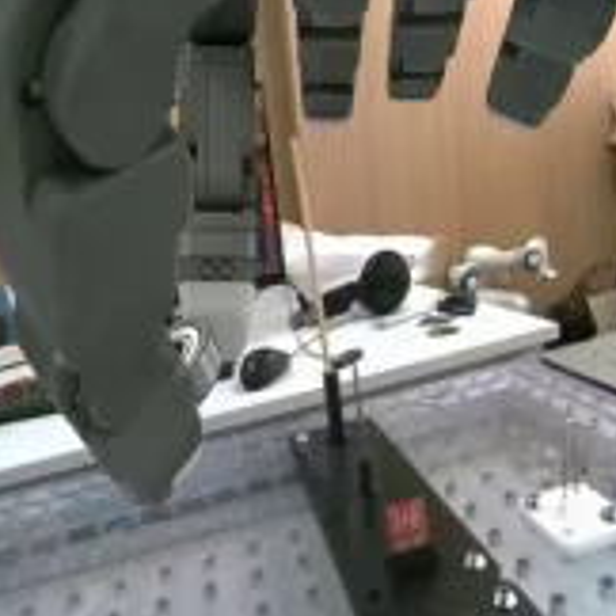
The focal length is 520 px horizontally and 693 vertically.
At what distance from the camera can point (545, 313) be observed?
9.885ft

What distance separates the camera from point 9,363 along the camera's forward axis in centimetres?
131.2

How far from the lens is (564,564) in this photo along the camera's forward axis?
248mm

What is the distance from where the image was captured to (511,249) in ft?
9.550

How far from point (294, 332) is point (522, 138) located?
7.443ft

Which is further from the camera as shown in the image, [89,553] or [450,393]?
[450,393]

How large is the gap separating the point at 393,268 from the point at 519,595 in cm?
89.9

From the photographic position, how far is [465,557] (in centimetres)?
25.2

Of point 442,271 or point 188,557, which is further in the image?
point 442,271

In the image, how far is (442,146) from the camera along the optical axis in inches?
107.98

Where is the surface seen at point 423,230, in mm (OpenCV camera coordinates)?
(609, -311, 2748)

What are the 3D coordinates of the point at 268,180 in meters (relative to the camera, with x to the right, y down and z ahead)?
(-0.085, -0.204, 1.097)

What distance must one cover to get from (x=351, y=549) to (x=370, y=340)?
27.07 inches

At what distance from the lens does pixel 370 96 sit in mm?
2620

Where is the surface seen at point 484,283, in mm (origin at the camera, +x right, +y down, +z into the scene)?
(929, -100, 2755)

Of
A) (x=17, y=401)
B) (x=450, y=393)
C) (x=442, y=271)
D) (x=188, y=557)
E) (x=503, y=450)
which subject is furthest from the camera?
(x=442, y=271)

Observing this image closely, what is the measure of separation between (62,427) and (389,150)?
2159 mm

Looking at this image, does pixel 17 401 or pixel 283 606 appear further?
pixel 17 401

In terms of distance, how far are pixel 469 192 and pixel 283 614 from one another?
9.069 ft

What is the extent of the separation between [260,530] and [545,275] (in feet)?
8.990

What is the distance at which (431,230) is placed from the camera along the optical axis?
2.762 meters

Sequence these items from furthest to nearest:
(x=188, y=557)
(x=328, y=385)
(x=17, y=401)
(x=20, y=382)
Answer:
(x=20, y=382) → (x=17, y=401) → (x=328, y=385) → (x=188, y=557)

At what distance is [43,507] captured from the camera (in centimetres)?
40.1
